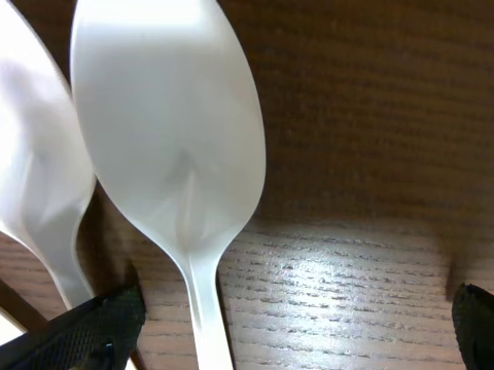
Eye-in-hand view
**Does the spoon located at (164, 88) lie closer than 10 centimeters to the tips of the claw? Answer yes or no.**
yes

